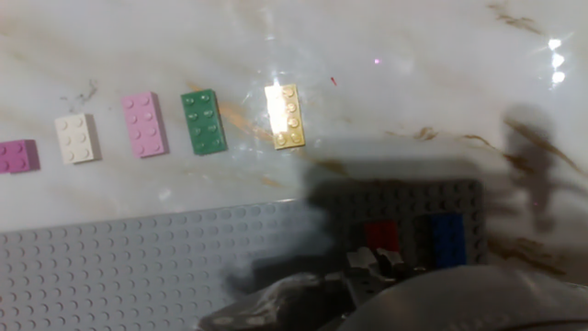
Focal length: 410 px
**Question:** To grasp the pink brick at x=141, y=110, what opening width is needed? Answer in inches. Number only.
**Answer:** 0.7

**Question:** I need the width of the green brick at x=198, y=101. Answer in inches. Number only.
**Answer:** 0.7

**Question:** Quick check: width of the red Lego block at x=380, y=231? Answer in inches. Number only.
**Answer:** 0.7

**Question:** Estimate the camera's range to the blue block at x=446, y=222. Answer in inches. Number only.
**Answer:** 8.6

